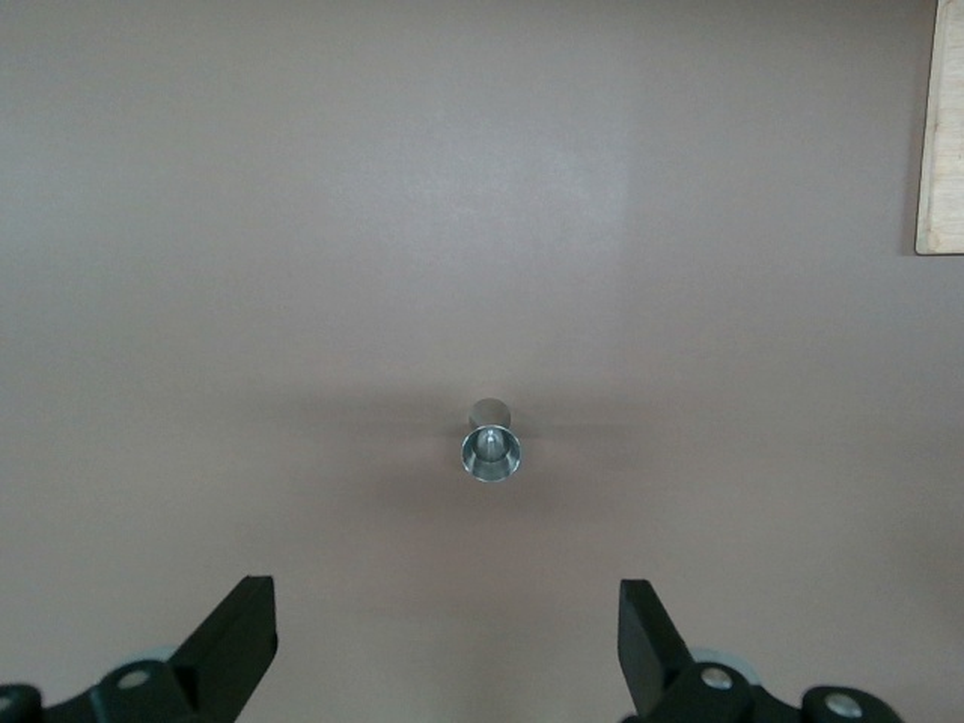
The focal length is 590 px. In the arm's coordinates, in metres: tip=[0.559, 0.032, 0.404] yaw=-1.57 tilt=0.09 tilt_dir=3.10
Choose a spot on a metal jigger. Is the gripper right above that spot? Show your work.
Metal jigger: pixel (490, 448)
Spot straight below the gripper: (478, 355)
Gap right in the image ≈ 0.010 m
Gap up in the image ≈ -0.070 m
Image right, in the arm's axes = (cos(yaw), sin(yaw)) = (cos(-1.57), sin(-1.57)) = (0.001, -1.000)
Image up, in the arm's axes = (-sin(yaw), cos(yaw)) = (1.000, 0.001)
Move = gap right × image right + gap up × image up = 0.010 × (0.001, -1.000) + (-0.070) × (1.000, 0.001) = (-0.070, -0.010) m
Goal = tip + move = (0.559, 0.032) + (-0.070, -0.010) = (0.489, 0.022) m
Distance to move = √((-0.070)² + (-0.010)²) = 0.071 m
Lined up (within 0.02 m)? 0.071 ≥ 0.02, so no
